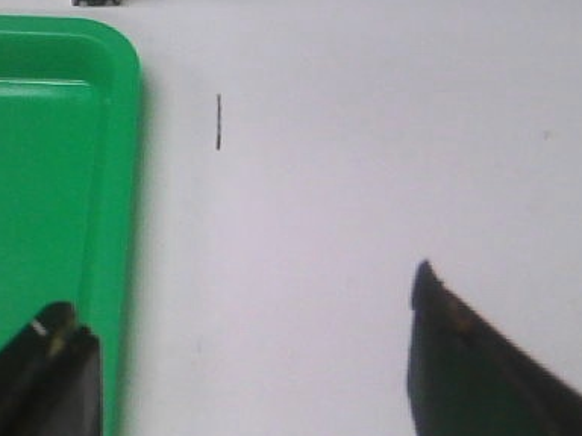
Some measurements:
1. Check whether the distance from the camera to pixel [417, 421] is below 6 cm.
No.
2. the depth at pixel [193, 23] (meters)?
0.445
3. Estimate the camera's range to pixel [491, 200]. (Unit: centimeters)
41.0
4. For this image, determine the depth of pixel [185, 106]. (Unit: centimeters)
41.4
